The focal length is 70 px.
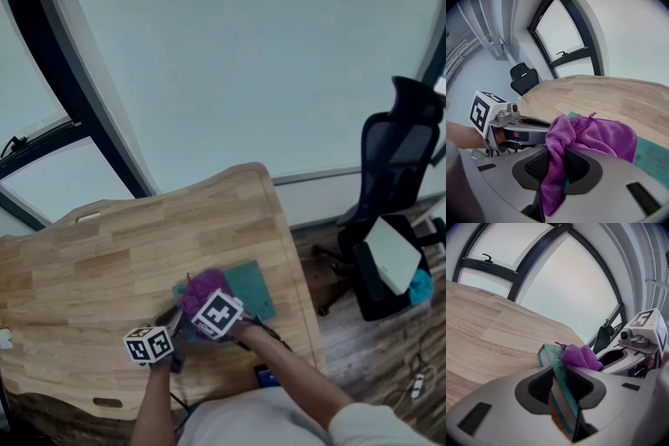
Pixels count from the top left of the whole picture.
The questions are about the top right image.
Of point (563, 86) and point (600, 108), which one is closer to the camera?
point (600, 108)

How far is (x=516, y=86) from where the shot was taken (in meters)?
0.885

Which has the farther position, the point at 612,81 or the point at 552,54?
the point at 552,54

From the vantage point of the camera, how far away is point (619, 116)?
0.422 feet

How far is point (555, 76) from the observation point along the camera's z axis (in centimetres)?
122.3

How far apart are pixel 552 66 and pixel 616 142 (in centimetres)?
133.4

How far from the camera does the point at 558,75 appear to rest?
1.202 metres

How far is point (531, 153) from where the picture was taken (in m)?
0.070

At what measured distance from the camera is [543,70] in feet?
3.512

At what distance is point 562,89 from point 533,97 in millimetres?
297

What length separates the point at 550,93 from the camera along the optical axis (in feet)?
1.444

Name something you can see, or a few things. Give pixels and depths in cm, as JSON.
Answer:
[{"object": "purple microfibre cloth", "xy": [604, 135], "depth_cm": 10.7}]

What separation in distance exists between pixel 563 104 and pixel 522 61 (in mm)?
1588

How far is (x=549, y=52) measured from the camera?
0.917 m

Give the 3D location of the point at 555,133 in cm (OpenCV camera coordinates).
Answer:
(-0.4, 3.3, 9.4)

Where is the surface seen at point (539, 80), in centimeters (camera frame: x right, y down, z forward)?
(-34.0, -56.2, 113.0)

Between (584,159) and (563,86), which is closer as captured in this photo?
(584,159)

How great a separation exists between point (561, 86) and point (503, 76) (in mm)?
1808
